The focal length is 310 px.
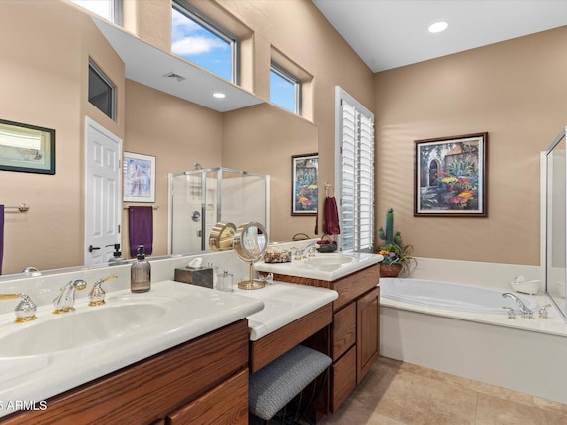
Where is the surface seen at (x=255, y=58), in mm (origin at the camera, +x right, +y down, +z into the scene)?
(-175, -983, 1966)

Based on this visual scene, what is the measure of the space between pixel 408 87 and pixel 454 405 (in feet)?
10.2

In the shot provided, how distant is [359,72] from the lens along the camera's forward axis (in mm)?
3322

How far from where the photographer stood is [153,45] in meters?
1.41

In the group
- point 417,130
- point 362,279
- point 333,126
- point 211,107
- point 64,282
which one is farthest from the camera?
point 417,130

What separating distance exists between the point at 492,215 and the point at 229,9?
296 centimetres

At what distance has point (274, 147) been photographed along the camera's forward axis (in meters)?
2.09

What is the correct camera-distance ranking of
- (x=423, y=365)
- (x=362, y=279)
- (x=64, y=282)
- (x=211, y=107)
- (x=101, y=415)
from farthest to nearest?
(x=423, y=365) → (x=362, y=279) → (x=211, y=107) → (x=64, y=282) → (x=101, y=415)

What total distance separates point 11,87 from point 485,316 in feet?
9.26

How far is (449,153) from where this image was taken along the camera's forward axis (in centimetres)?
320

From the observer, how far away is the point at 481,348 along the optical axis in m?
2.14

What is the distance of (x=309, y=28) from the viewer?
2517 millimetres

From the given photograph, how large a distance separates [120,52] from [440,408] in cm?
253

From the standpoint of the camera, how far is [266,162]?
6.58ft

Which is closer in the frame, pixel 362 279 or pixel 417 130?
pixel 362 279

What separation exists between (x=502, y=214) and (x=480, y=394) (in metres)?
1.77

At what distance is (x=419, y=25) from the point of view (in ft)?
9.00

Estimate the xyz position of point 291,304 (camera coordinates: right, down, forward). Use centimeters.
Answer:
(4, 39, 132)

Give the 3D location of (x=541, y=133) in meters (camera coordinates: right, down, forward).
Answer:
(2.41, -0.74, 2.79)

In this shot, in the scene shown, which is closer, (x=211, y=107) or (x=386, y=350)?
(x=211, y=107)

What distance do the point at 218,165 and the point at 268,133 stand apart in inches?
20.3

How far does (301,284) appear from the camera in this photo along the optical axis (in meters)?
1.70
